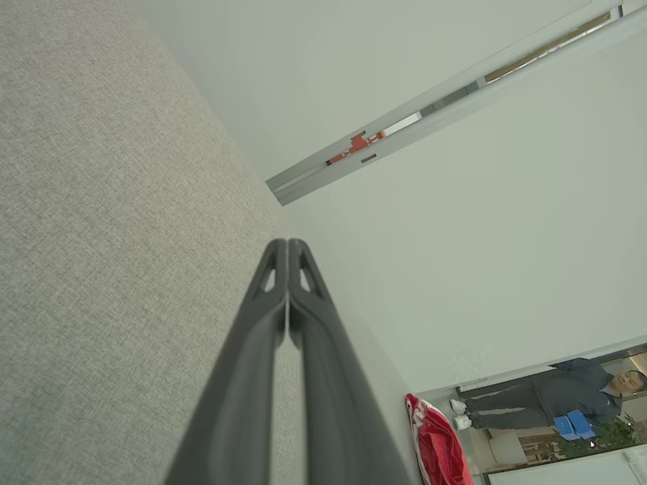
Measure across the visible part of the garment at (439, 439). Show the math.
Actual size ≈ 6.7 cm
Edge pixels: (415, 445), (456, 435)
Size in pixels = √((456 - 415)² + (445 - 435)²) = 42 px
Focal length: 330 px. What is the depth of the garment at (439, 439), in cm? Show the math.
Distance = focal length × actual size / size in pixels = 330 × 6.7 / 42 = 52.6 cm
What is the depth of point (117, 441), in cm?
16.2
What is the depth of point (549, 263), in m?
0.836
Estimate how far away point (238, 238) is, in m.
0.324
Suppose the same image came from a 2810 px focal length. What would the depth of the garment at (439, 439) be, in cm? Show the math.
Distance = focal length × actual size / size in pixels = 2810 × 6.7 / 42 = 448.3 cm
